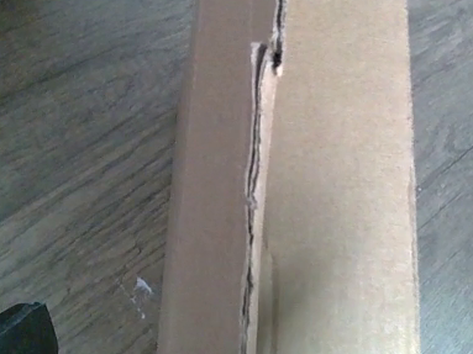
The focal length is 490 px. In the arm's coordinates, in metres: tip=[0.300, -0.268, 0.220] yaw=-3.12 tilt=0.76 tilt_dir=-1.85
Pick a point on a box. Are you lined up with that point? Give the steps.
Box: at (289, 327)
Spot straight below the gripper: (177, 307)
Gap right in the image ≈ 0.012 m
Gap up in the image ≈ -0.001 m
Image right, in the arm's axes = (cos(yaw), sin(yaw)) = (cos(-3.12), sin(-3.12)) = (-1.000, -0.022)
Image up, in the arm's axes = (-sin(yaw), cos(yaw)) = (0.022, -1.000)
Move = gap right × image right + gap up × image up = 0.012 × (-1.000, -0.022) + (-0.001) × (0.022, -1.000) = (-0.012, 0.001) m
Target = tip + move = (0.300, -0.268) + (-0.012, 0.001) = (0.288, -0.267) m
Length of the move = √((-0.012)² + 0.001²) = 0.012 m
Lined up (within 0.02 m)? 0.012 < 0.02, so yes
